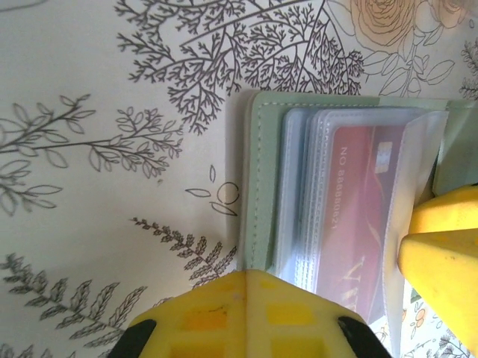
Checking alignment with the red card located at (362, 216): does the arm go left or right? Right
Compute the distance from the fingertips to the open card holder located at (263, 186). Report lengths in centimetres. 3.3 cm
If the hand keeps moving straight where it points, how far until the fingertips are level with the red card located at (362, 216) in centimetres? 1.8 cm
